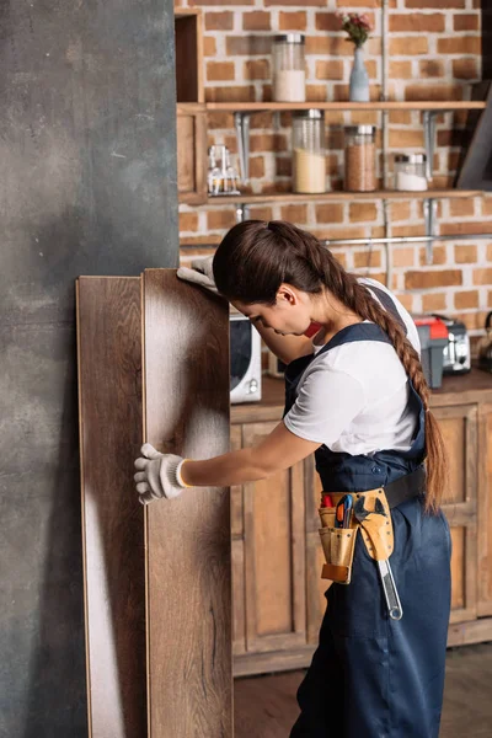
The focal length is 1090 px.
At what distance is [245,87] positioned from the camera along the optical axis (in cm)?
380

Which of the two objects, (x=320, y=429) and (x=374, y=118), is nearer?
(x=320, y=429)

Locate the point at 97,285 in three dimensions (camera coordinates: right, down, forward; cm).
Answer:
(-32, -18, 236)

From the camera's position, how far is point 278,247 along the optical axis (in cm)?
207

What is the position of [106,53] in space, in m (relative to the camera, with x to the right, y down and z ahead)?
(-0.29, -0.67, 2.29)

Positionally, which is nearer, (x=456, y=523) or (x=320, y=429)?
(x=320, y=429)

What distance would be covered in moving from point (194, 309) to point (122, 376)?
0.76 ft

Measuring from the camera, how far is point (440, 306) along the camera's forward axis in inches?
163

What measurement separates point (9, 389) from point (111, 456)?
0.90 feet

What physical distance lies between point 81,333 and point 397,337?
0.69m

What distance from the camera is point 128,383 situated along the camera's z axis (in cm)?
244

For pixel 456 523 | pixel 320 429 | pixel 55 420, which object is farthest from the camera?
pixel 456 523

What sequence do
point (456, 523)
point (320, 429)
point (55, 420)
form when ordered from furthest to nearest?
point (456, 523), point (55, 420), point (320, 429)

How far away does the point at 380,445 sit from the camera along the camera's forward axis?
7.26 ft

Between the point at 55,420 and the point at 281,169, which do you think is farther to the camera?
the point at 281,169

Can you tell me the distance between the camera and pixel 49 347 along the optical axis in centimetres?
236

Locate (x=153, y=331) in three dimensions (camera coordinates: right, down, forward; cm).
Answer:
(-20, -8, 233)

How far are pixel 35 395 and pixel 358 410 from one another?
0.74m

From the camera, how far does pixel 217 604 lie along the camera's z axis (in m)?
2.46

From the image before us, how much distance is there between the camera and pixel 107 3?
2283 mm

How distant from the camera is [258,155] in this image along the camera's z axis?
152 inches

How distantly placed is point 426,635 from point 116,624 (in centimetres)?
70

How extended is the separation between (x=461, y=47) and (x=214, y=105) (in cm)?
107
